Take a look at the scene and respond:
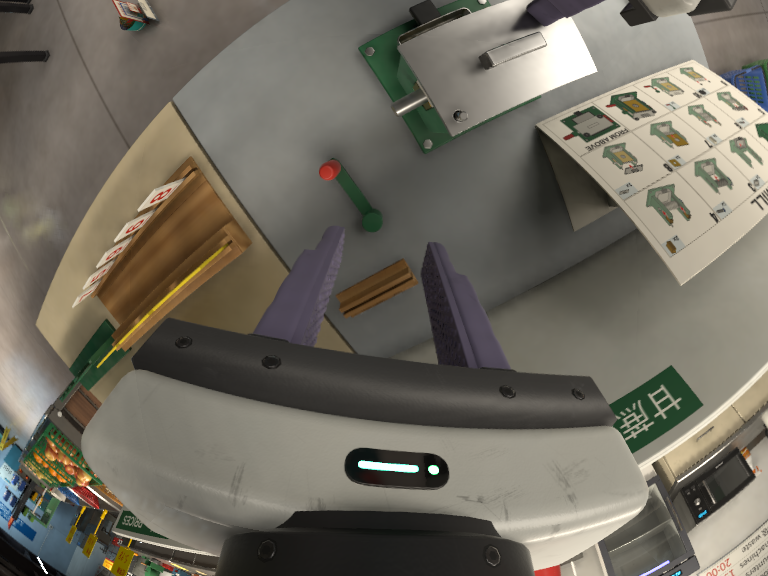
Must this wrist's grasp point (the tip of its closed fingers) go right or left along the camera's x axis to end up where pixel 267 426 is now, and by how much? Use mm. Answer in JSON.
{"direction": "left", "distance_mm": 22}

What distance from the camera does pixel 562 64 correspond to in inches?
8.12

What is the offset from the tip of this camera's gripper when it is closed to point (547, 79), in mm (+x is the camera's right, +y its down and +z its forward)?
(142, -157, 8)

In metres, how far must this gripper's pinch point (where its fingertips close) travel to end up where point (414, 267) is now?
0.311

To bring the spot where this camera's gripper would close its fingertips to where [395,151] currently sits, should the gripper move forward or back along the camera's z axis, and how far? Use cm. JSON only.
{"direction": "forward", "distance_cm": 22.2}

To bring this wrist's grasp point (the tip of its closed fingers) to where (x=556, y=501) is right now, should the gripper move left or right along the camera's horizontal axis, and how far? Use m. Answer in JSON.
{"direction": "right", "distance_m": 0.033}

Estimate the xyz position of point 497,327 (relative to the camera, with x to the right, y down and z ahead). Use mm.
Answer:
(186, 65, 506)

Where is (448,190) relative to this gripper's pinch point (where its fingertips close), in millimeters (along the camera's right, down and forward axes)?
(95, -120, 247)

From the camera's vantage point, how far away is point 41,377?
1964mm

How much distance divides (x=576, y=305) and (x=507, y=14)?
40.5 cm

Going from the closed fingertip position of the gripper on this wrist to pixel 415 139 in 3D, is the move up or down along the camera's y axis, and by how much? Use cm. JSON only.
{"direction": "up", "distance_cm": 18.2}

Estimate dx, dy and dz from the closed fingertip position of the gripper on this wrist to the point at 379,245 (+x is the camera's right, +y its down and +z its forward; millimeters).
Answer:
(-7, -42, 290)

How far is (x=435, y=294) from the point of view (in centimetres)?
16.2

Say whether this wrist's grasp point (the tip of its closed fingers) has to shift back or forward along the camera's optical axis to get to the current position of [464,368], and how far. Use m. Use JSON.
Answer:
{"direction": "back", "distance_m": 0.126}

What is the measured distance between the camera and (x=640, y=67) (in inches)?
12.97

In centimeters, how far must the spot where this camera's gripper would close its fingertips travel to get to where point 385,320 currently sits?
36.4

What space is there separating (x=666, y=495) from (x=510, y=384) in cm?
220.5

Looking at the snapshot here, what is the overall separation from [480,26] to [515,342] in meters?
0.413

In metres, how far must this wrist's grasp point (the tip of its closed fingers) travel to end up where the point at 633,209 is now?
0.298

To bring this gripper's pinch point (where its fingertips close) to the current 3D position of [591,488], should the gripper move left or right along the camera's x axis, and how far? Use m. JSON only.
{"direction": "right", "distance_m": 0.044}
